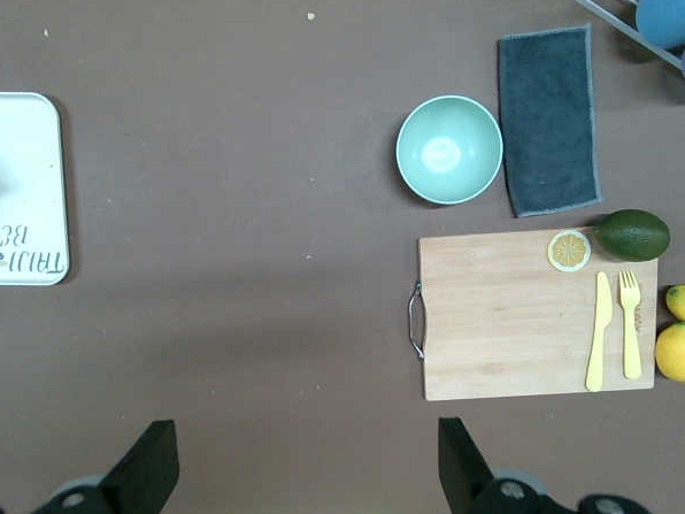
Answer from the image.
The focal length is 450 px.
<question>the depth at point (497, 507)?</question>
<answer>3.8in</answer>
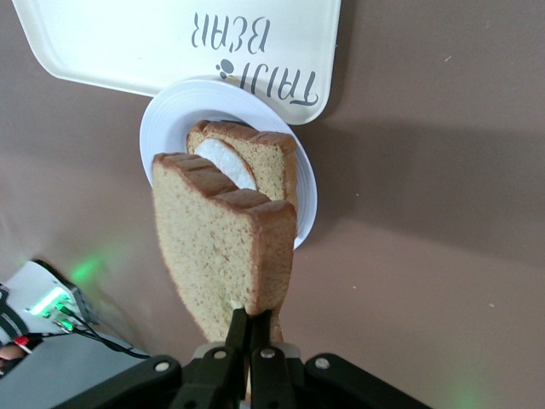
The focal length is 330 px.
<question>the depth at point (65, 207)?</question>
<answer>24.0in</answer>
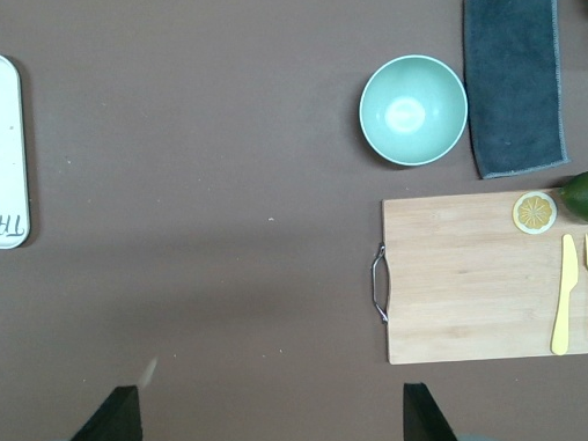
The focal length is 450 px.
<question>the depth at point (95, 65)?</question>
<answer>24.0in</answer>
